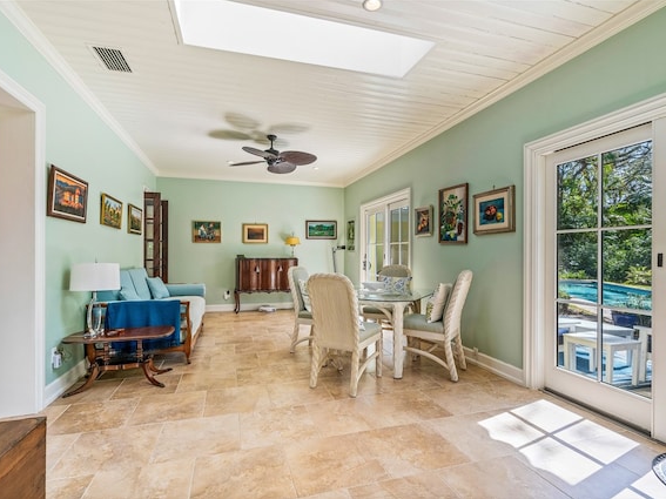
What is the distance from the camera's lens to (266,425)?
2.18m

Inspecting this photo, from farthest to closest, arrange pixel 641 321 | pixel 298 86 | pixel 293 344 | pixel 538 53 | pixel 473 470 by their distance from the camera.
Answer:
pixel 293 344, pixel 298 86, pixel 538 53, pixel 641 321, pixel 473 470

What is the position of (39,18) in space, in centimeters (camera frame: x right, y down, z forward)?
(-184, -145, 207)

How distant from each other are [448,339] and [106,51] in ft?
11.5

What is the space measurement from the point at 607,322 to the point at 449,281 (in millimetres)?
1614

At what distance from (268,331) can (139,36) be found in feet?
12.1

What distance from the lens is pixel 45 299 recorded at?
237 cm

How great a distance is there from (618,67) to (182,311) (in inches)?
158

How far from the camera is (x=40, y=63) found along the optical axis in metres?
2.32

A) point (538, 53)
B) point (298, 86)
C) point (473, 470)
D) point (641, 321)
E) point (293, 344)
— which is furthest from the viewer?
point (293, 344)

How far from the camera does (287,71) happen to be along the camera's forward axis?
2734 mm

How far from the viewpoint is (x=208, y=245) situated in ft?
21.2

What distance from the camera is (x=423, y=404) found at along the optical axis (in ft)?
8.19

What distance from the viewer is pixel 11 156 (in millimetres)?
2222

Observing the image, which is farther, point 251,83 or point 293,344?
point 293,344

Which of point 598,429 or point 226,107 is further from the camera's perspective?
point 226,107

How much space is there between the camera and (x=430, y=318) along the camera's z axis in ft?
10.2

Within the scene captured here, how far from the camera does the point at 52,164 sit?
247cm

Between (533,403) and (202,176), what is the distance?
609 cm

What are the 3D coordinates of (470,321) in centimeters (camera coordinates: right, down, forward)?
(143, 75, 353)

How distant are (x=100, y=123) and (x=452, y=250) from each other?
4.00 metres

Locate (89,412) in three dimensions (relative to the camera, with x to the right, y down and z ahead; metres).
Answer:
(-1.71, 1.14, 2.32)

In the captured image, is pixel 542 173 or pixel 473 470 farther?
pixel 542 173
